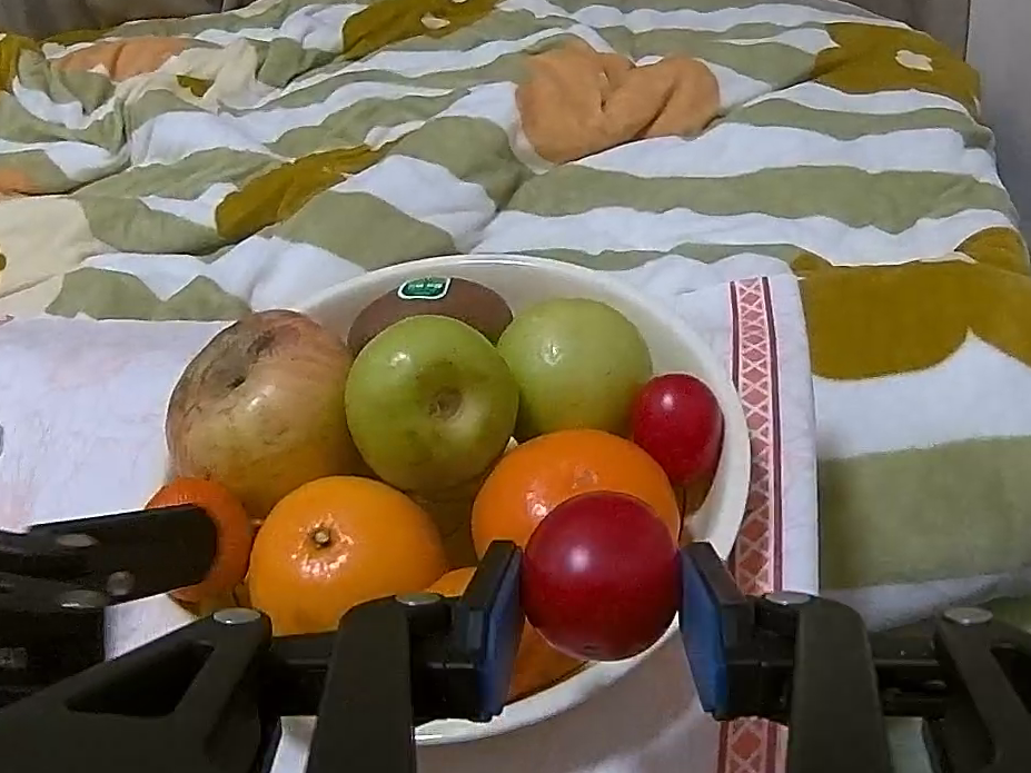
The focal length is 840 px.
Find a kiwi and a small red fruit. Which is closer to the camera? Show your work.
Kiwi: pixel (426, 290), depth ≈ 29.7 cm
Small red fruit: pixel (598, 566), depth ≈ 13.1 cm
Comparison: 13.1 < 29.7
Closer to the camera: small red fruit
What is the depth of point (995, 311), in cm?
45.2
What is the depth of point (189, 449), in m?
0.237
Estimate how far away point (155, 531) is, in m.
0.156
